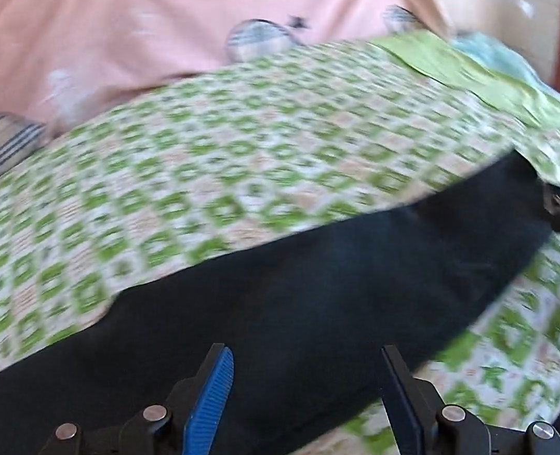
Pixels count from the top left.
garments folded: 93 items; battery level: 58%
Input: Need the farther of the spot at 108,384 and the spot at 122,286 from the camera.
Output: spot at 122,286
Input: How far from the camera would you say the green-and-white patterned bedsheet at 217,169 is (inches)? Just the number.
Output: 15.4
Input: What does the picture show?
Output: A gripper's fingers reach toward a dark piece of clothing spread on a green-and-white patterned sheet, with pink fabric behind it.
Input: What distance separates the dark navy pants at 290,304 from the camera (inches)? Just the number.
Output: 8.9
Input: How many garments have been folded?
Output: 93 items have been folded.
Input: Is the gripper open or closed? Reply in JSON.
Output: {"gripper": "open"}
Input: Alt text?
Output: A dark garment lies across a patterned bedsheet in front of a robot gripper.
